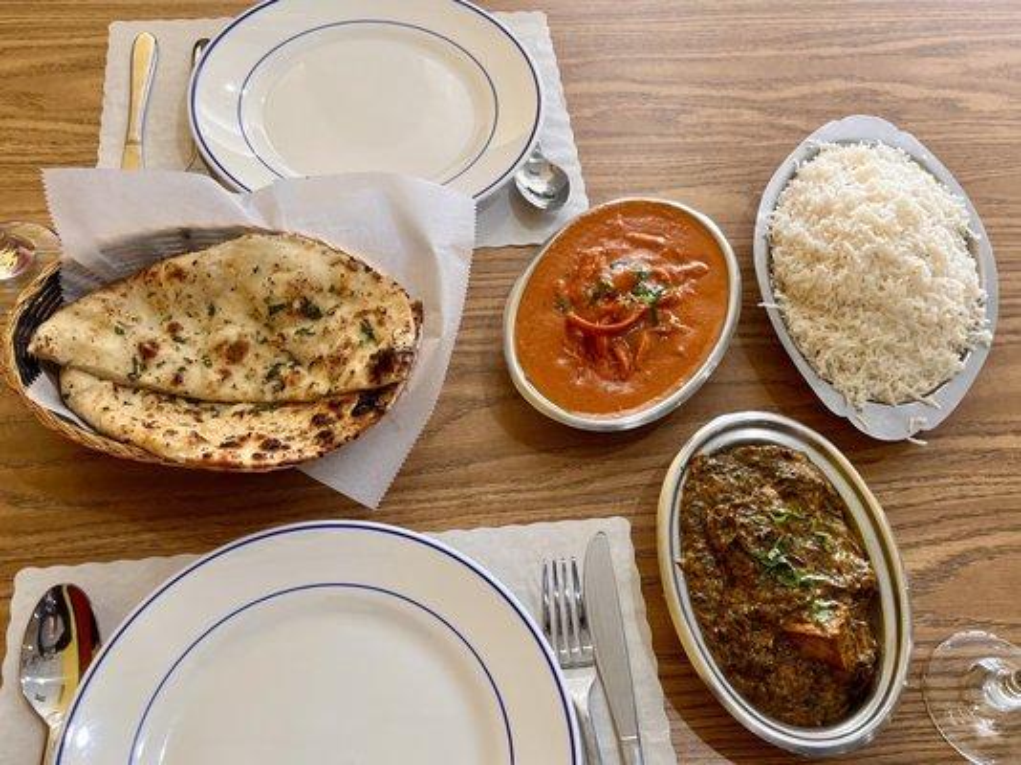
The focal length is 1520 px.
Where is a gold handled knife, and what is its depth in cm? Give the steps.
Location: (138, 98)
Edge pixels: (130, 169), (148, 33)
Apparent span = √((148 − 130)² + (169 − 33)²) = 137 px
Actual span ≈ 10.0 cm
Depth = focal length × actual span ÷ apparent span = 1520 × 10.0 ÷ 137 = 110.9 cm
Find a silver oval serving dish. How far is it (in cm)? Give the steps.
Location: (872, 546)
Edge pixels: (731, 415), (853, 748)
Apparent span = √((853 − 731)² + (748 − 415)²) = 355 px
Actual span ≈ 21.2 cm
Depth = focal length × actual span ÷ apparent span = 1520 × 21.2 ÷ 355 = 90.8 cm
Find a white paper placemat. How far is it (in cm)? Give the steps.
Location: (178, 134)
Edge pixels: (106, 81), (576, 157)
Apparent span = √((576 − 106)² + (157 − 81)²) = 476 px
Actual span ≈ 34.8 cm
Depth = focal length × actual span ÷ apparent span = 1520 × 34.8 ÷ 476 = 111.1 cm
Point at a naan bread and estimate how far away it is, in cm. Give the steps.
Location: (243, 326)
Edge pixels: (33, 337), (419, 318)
Apparent span = √((419 − 33)² + (337 − 318)²) = 386 px
Actual span ≈ 24.2 cm
Depth = focal length × actual span ÷ apparent span = 1520 × 24.2 ÷ 386 = 95.3 cm
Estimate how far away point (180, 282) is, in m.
0.958
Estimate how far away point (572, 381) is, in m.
0.989
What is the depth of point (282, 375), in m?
0.942
